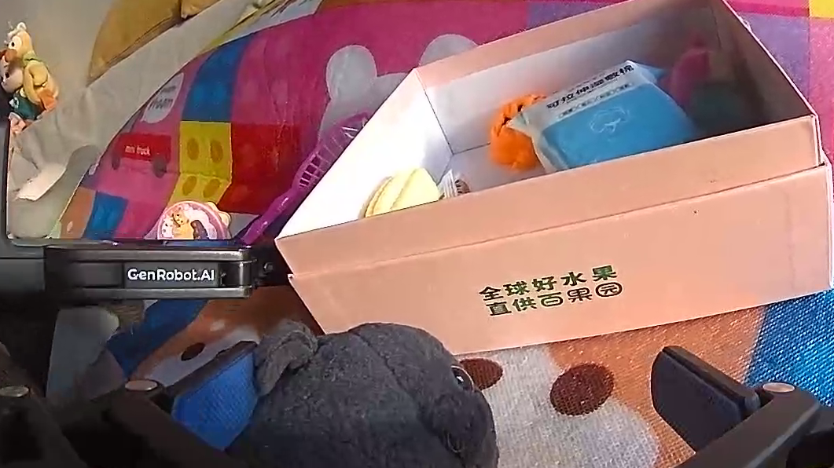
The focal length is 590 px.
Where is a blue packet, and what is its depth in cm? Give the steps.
Pixel: (614, 115)
Edge pixels: (536, 155), (669, 96)
Apparent size = √((669 − 536)² + (155 − 96)²) = 145 px
Actual size ≈ 6.3 cm
Distance from the camera = focal length × actual size ÷ apparent size = 590 × 6.3 ÷ 145 = 25.6 cm
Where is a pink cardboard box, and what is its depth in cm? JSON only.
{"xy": [727, 221], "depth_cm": 16.6}
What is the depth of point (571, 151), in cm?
23.9
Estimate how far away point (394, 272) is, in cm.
20.6
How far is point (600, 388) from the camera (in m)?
0.184
